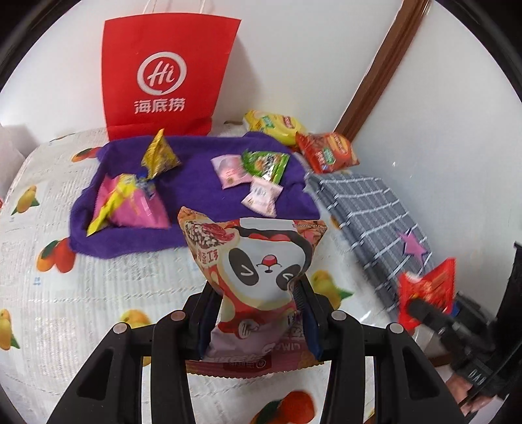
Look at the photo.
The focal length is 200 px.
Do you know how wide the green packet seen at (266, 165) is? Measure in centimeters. approx. 4.8 centimeters
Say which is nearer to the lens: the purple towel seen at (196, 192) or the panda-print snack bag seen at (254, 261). the panda-print snack bag
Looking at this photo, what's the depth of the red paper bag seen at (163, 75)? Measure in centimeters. approx. 23.8 centimeters
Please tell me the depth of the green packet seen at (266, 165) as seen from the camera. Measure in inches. approx. 13.0 inches
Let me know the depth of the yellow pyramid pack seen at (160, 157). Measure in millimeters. approx. 249 millimeters
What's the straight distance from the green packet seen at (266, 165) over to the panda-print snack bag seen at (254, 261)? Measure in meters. approx. 0.281 meters
